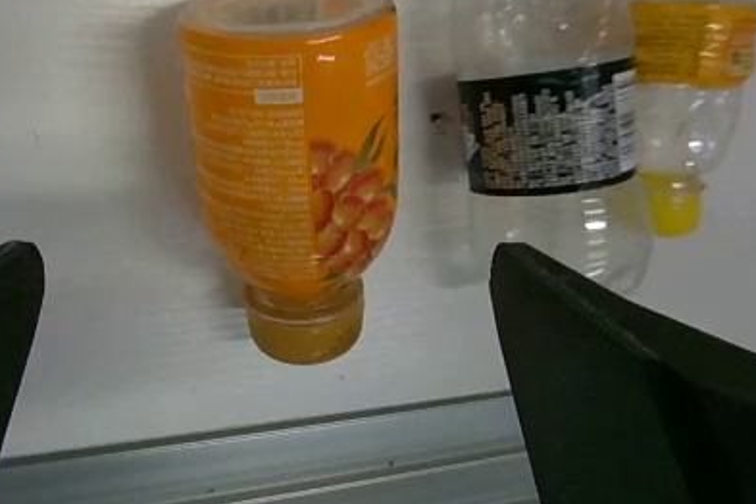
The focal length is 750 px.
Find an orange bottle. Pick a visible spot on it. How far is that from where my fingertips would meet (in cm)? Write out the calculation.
Where the fingertips would meet: pixel (264, 258), depth: about 14.9 cm
Orange bottle: pixel (291, 60), depth: about 18.9 cm
Forward = object depth - fingertip depth = 18.9 - 14.9 = 4.0 cm
Right of the fingertips: about 0.5 cm
Down from the fingertips: about -4.5 cm
Distance = sqrt(forward^2 + right^2 + down^2) = sqrt(4.0^2 + 0.5^2 + (-4.5)^2) = 6.0 cm
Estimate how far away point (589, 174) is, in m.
0.241
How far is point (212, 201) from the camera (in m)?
0.218
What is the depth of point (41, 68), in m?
0.236
